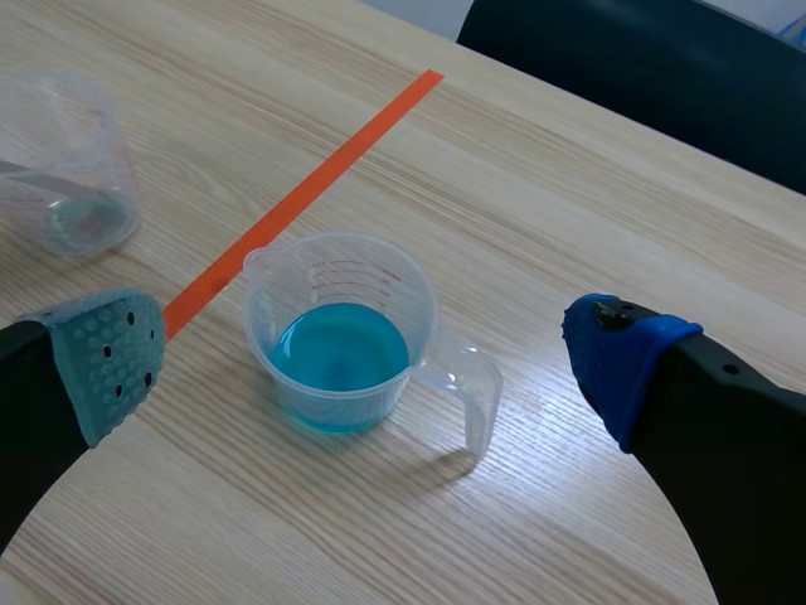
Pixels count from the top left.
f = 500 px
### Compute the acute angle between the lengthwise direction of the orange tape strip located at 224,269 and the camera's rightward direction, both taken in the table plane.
58 deg

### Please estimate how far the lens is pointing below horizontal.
57 deg

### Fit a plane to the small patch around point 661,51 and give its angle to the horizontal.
54 deg

